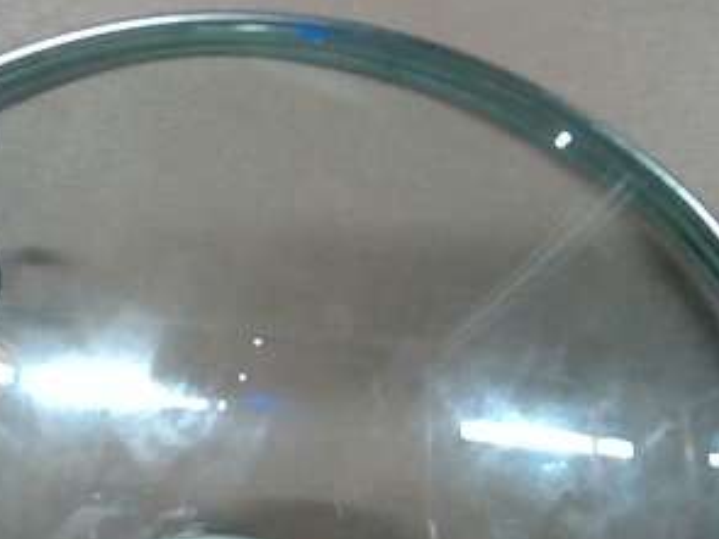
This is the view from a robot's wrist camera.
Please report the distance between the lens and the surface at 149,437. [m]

0.183 metres or so.

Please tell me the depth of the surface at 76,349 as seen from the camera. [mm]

Roughly 180 millimetres.

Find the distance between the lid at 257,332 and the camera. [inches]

It's roughly 7.2 inches from the lens.

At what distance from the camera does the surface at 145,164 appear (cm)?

Roughly 17.8 centimetres.

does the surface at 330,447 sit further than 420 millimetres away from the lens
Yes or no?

No

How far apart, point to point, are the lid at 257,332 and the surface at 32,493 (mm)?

About 57 millimetres apart.

